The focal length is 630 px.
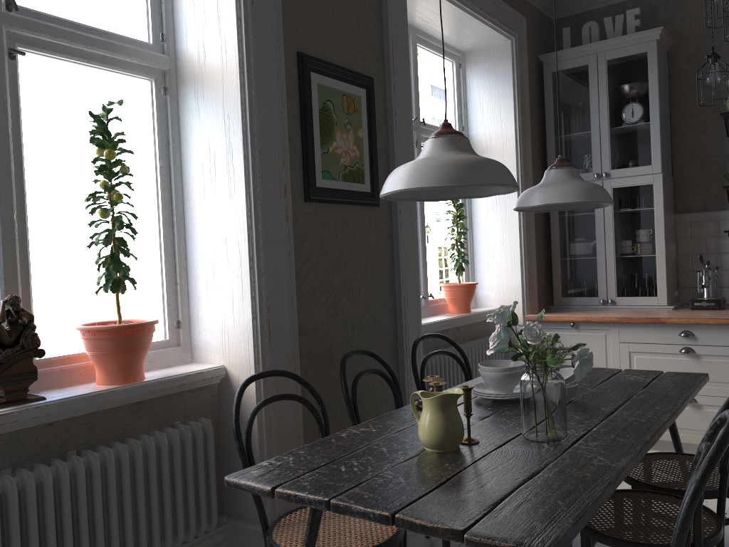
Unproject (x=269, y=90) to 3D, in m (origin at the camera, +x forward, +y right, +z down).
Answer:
(2.42, -0.47, -0.70)

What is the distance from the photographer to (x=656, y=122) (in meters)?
4.28

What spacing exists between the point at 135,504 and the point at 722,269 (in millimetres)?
4003

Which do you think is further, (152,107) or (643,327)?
(643,327)

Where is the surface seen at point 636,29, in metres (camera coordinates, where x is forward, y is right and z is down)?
(4.44, 1.72, -1.72)

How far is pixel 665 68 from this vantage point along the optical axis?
14.7 ft

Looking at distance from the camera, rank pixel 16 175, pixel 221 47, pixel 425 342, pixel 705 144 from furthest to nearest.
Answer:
pixel 705 144 > pixel 425 342 > pixel 221 47 > pixel 16 175

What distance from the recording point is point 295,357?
2.50 m

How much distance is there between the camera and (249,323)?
7.76ft

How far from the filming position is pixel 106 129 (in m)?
2.16

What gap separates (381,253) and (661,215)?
2273 millimetres

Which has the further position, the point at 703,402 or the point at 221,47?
the point at 703,402

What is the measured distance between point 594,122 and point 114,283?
3536 mm

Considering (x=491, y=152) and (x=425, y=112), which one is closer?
(x=491, y=152)

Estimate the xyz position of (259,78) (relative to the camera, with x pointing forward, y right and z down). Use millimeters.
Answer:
(2384, -500, -736)

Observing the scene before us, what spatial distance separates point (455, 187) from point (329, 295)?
1303 millimetres

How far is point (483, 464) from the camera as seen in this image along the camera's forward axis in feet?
5.52

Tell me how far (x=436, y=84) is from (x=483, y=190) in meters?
10.0

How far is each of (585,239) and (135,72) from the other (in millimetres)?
3278

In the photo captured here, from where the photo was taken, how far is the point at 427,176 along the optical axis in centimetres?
156

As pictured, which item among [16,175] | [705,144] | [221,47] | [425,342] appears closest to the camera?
[16,175]

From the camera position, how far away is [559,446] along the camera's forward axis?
1806 mm

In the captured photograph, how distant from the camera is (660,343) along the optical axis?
12.8 ft
